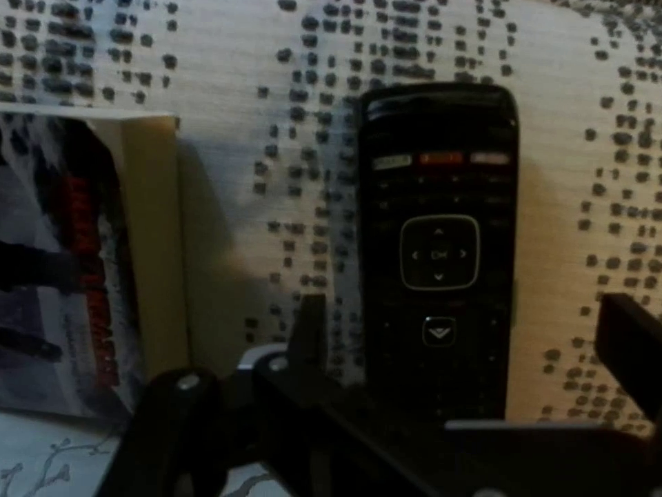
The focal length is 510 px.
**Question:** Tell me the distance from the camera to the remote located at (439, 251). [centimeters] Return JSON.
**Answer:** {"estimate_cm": 16.7}

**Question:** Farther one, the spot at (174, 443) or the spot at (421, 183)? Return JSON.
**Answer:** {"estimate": "spot at (421, 183)"}

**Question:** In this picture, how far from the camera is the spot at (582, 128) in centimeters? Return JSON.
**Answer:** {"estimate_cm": 18.2}

